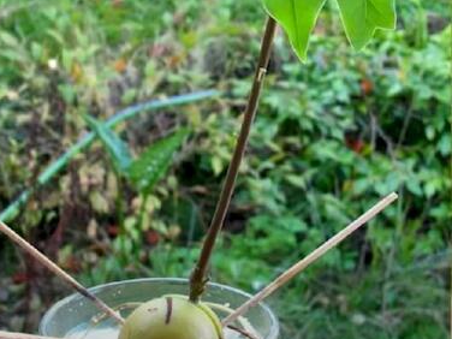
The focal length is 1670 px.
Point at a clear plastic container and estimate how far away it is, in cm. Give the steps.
Location: (144, 290)
Edges: (48, 311), (274, 316)
Size in the image = √((274 - 48)² + (316 - 311)²) = 226 px
Real size ≈ 7.8 cm
Distance = focal length · real size / size in the image = 1670 · 7.8 / 226 = 57.6 cm
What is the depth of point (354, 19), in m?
0.604
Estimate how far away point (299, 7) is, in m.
0.498
